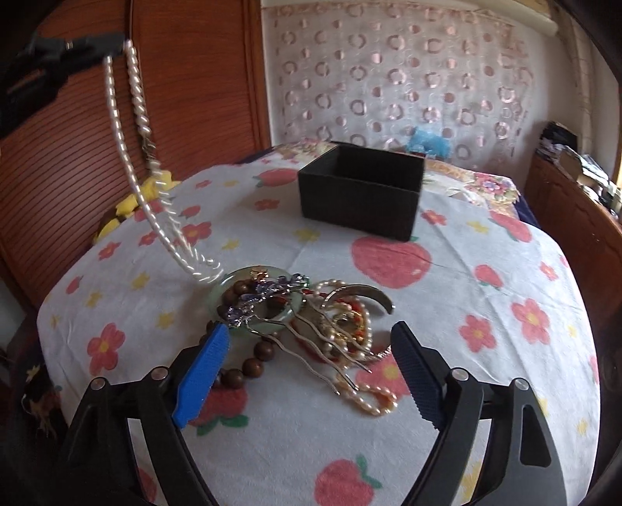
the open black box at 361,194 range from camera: 0.22 m
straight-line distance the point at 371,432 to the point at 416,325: 0.09 m
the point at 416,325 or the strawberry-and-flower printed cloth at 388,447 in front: the strawberry-and-flower printed cloth at 388,447
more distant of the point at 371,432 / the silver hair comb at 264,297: the silver hair comb at 264,297
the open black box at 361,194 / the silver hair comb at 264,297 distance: 0.14 m
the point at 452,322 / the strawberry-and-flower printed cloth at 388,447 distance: 0.11 m
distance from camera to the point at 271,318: 0.16 m
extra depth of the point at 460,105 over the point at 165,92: 0.68 m
